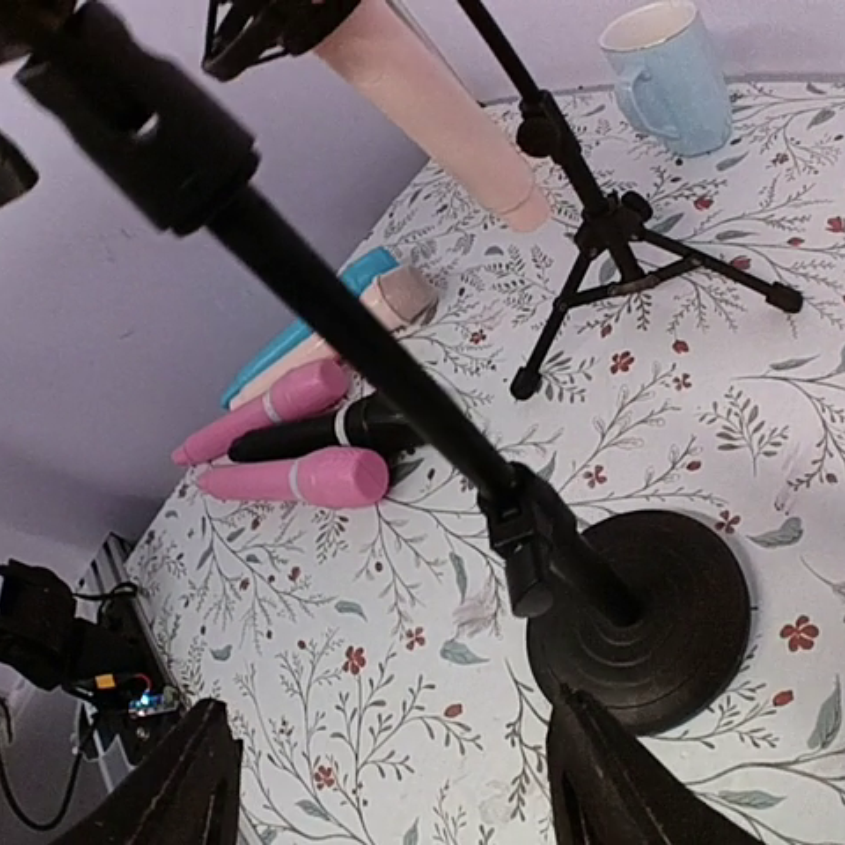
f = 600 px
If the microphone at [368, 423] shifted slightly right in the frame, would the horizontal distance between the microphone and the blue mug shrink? Yes.
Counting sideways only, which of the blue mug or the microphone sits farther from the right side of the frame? The microphone.
